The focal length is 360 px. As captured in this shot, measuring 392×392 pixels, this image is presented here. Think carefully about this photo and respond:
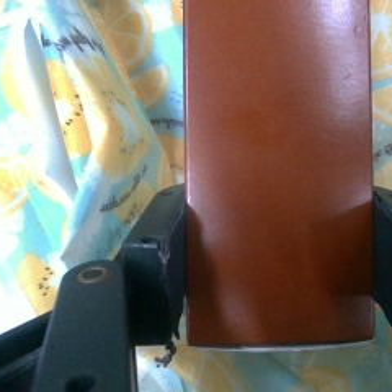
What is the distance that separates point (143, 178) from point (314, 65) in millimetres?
91

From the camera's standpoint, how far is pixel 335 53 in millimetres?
82

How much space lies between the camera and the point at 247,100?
8.4cm

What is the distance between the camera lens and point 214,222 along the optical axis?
83 mm

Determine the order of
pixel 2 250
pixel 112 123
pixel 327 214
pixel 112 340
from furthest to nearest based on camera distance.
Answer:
1. pixel 2 250
2. pixel 112 123
3. pixel 327 214
4. pixel 112 340

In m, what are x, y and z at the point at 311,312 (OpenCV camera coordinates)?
(0.026, 0.026, 0.078)

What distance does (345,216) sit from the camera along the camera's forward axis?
79 mm

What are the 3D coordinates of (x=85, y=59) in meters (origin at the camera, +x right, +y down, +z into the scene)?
(-0.035, -0.044, 0.120)

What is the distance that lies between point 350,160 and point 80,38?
9.7cm

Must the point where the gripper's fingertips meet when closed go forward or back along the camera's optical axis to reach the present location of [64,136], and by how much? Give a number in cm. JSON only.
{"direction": "forward", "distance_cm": 6.4}

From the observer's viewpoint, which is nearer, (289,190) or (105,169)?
(289,190)

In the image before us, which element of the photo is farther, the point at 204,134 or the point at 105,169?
the point at 105,169

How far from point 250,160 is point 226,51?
0.027 meters

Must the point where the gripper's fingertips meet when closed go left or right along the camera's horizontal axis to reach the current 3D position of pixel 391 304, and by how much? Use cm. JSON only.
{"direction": "right", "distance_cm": 1.9}

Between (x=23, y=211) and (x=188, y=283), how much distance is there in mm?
128

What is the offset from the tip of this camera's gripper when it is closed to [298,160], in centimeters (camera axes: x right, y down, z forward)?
(0.1, -1.5, -2.9)

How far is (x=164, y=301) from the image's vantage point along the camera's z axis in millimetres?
71

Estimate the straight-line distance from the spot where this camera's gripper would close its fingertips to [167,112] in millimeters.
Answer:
99

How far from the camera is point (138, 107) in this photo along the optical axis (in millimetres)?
166

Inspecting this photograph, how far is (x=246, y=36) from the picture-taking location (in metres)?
0.085

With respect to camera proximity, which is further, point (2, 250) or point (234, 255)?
point (2, 250)

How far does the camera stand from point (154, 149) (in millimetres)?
161

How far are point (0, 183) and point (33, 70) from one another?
5.6cm

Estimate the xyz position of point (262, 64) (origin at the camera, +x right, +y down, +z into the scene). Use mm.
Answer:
(16, -32, 84)

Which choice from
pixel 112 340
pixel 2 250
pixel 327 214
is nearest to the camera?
pixel 112 340

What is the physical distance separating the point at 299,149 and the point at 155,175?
9.3 cm

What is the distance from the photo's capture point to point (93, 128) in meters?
0.116
